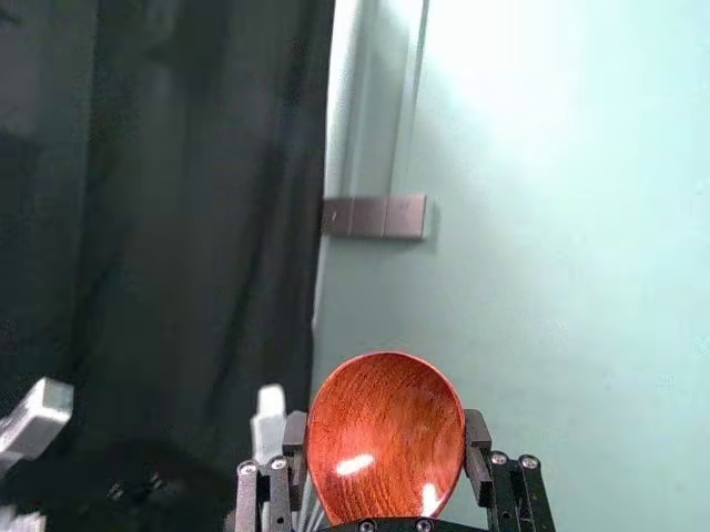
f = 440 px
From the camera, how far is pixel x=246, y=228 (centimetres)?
It's about 91.1 centimetres away.
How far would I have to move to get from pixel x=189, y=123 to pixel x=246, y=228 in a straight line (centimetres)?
About 23.0 centimetres.
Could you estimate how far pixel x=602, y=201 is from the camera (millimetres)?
Looks like 705 millimetres.
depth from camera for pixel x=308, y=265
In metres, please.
Roughly 0.993 metres.
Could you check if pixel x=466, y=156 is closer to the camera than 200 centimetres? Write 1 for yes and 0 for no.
1
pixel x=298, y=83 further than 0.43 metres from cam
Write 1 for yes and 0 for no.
1
